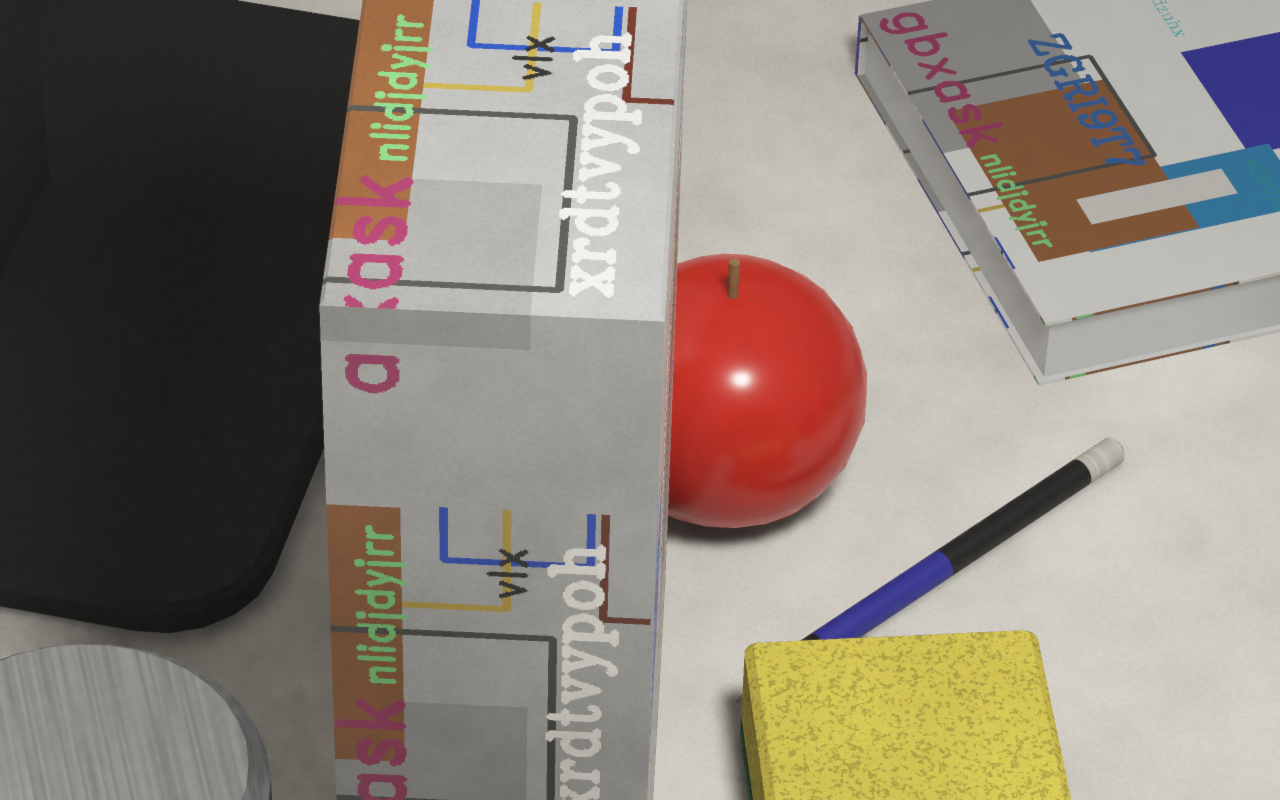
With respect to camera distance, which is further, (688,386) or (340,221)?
(688,386)

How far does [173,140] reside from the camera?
1.155 meters

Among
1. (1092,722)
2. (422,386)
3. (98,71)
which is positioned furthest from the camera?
(98,71)

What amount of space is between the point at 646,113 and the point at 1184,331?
31.4 centimetres

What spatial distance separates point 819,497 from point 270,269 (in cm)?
14.9

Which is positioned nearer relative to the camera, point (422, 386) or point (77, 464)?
point (422, 386)

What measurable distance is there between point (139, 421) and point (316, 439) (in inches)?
1.66

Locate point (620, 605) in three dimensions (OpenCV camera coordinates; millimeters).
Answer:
(-4, 38, 843)

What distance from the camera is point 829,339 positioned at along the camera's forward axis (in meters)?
1.044

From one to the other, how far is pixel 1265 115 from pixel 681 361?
0.202 meters

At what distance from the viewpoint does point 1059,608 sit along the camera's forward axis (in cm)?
105.5

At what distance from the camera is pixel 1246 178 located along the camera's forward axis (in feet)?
3.730

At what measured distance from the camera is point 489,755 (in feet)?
2.864

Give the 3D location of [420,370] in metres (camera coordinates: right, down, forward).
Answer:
(-0.039, -0.005, 0.805)

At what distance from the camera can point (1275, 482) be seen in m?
1.088

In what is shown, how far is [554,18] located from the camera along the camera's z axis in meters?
0.854

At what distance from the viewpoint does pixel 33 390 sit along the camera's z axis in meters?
1.086
